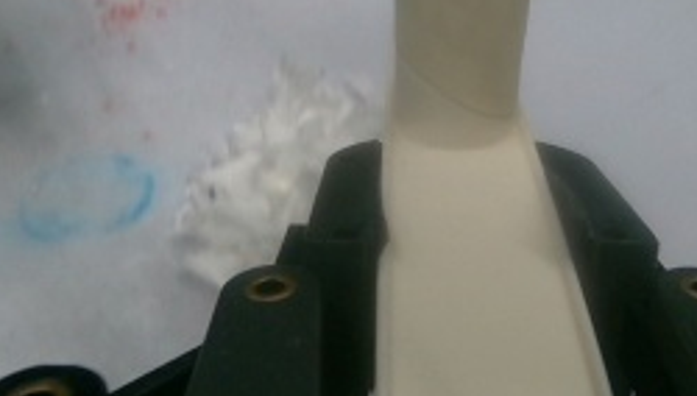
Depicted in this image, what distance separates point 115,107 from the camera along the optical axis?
0.913ft

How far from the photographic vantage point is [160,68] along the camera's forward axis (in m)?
0.296

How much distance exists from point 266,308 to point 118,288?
161mm

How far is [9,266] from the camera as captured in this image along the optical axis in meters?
0.222

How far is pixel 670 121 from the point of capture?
265 millimetres

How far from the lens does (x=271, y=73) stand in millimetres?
292

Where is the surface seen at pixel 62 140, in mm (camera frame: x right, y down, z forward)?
(-119, -24, 264)

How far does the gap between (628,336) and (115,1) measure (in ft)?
1.083

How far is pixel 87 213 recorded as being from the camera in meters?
0.237

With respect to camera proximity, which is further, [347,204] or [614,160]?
[614,160]

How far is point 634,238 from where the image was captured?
0.076 metres

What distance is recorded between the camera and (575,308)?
76 millimetres

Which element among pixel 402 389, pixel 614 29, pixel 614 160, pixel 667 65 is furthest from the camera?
pixel 614 29

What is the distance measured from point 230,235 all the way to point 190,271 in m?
0.019

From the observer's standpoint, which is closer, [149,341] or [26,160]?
[149,341]

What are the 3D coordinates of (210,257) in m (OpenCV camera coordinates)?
(-0.048, 0.021, 0.220)

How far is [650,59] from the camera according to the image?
0.296m

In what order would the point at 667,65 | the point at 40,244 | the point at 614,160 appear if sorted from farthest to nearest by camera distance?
1. the point at 667,65
2. the point at 614,160
3. the point at 40,244

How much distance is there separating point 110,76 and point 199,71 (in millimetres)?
40

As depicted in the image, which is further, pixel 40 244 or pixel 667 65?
pixel 667 65

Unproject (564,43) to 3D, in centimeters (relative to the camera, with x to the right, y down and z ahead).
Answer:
(11.4, -8.2, 30.7)

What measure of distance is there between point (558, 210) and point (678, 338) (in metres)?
0.030
